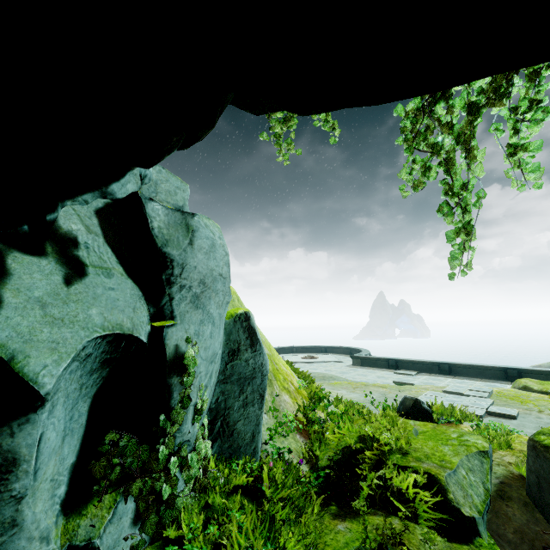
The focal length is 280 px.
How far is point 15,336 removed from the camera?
2.27 meters

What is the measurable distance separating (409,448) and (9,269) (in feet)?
20.0

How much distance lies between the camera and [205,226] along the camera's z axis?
468 centimetres

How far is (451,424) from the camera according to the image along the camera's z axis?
6.58 m

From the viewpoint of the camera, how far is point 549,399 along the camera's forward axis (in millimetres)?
11266

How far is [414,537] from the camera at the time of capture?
11.6ft

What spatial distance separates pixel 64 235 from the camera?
122 inches

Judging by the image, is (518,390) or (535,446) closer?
(535,446)

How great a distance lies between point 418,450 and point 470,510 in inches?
37.7

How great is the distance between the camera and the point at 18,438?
2252 mm

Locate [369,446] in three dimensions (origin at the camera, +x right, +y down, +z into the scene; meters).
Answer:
(1.66, 3.02, 4.84)

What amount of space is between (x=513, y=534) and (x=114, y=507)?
5.05m

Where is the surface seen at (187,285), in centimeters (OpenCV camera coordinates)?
(-130, 16, 410)

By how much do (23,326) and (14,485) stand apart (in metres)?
1.28

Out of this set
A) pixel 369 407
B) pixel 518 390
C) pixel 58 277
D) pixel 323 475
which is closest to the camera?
pixel 58 277

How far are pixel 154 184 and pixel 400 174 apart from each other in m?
4.12

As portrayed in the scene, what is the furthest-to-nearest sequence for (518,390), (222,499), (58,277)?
(518,390) > (222,499) > (58,277)

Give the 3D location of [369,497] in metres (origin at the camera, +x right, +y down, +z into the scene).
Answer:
(1.51, 3.56, 4.41)

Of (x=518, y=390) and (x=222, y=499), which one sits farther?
(x=518, y=390)

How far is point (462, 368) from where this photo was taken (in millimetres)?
18719

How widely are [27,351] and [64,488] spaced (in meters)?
1.58

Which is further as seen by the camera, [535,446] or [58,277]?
[535,446]

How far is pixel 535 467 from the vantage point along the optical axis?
3.82 m
